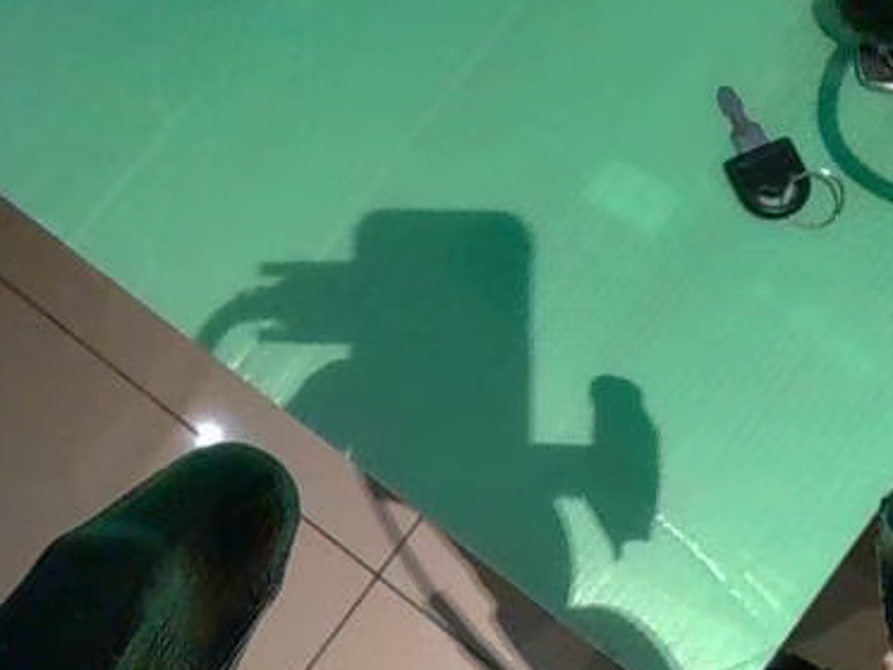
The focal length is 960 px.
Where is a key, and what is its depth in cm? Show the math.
Position in the image: (767, 173)
Edge pixels: (723, 86), (787, 215)
Span in the image = √((787 - 723)² + (215 - 86)²) = 144 px
Actual span ≈ 4.1 cm
Depth = focal length · actual span / span in the image = 960 · 4.1 / 144 = 27.3 cm
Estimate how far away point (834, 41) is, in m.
0.261
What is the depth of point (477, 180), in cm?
26.5
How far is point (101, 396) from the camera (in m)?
0.829
